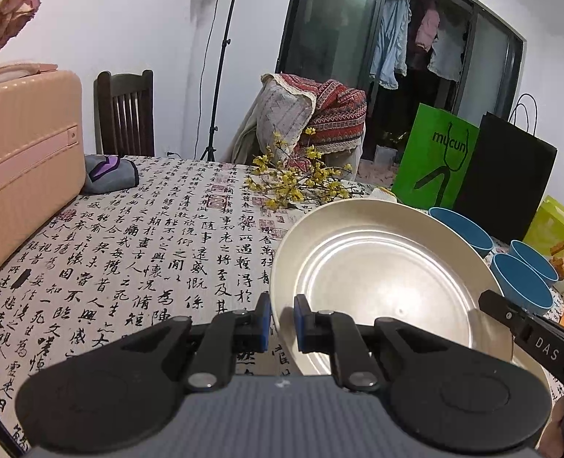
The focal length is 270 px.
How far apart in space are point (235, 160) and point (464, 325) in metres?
1.26

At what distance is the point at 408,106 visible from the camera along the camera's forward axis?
3423mm

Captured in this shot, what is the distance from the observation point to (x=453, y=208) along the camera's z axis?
2.314 ft

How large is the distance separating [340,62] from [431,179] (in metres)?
1.66

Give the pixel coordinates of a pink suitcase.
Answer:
(32, 153)

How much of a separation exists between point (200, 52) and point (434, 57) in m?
2.56

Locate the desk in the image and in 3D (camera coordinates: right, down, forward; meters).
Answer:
(139, 245), at (-0.203, 0.023, 0.353)

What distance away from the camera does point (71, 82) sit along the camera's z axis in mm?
302

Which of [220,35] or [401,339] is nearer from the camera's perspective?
[401,339]

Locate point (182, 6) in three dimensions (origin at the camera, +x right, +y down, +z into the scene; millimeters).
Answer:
(-564, -1258, 1082)

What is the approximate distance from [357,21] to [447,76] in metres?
1.56

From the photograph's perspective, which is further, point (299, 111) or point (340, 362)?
point (299, 111)

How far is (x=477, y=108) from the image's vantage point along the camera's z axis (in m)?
2.00

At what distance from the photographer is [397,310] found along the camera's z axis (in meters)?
0.19

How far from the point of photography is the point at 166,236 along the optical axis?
1.257ft

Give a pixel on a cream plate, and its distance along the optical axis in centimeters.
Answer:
(389, 278), 20.7 centimeters

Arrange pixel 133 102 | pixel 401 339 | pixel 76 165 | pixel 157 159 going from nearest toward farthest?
pixel 401 339
pixel 76 165
pixel 157 159
pixel 133 102

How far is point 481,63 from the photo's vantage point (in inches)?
68.86

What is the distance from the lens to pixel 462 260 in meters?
0.21

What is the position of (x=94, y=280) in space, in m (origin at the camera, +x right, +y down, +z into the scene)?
(-0.230, 0.063, 0.276)
